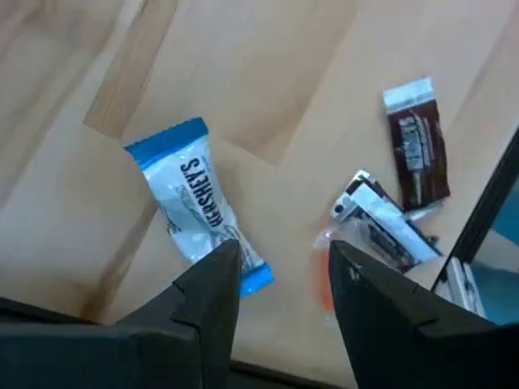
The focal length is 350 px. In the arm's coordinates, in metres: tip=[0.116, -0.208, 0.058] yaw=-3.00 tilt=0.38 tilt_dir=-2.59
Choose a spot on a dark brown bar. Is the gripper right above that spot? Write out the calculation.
Dark brown bar: at (416, 143)
Where the gripper would land: (234, 214)
Offset right in the picture ≈ 0.105 m
Offset up in the picture ≈ 0.032 m
Picture right, in the arm's axes = (cos(yaw), sin(yaw)) = (cos(-3.00), sin(-3.00)) = (-0.990, -0.141)
Picture up, in the arm's axes = (-sin(yaw), cos(yaw)) = (0.141, -0.990)
Move = offset right · picture right + offset up · picture up = 0.105 · (-0.990, -0.141) + 0.032 · (0.141, -0.990) = (-0.099, -0.046) m
New position = tip + move = (0.116, -0.208) + (-0.099, -0.046) = (0.017, -0.254) m
Length of the move = √((-0.099)² + (-0.046)²) = 0.109 m
Lined up (within 0.02 m)? 0.109 ≥ 0.02, so no
